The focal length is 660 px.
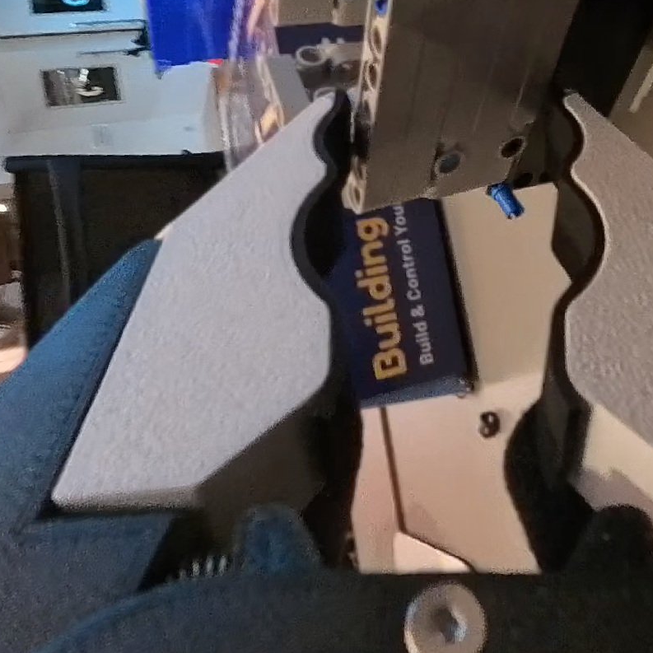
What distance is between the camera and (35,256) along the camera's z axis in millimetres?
1215

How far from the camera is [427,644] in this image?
0.06 metres

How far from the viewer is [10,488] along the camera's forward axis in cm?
7.5

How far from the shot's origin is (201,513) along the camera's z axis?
7.1 centimetres

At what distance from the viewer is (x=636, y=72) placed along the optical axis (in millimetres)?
138

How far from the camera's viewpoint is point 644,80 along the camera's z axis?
0.14 meters

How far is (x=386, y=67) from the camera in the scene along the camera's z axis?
0.11 meters

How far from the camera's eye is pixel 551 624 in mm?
54
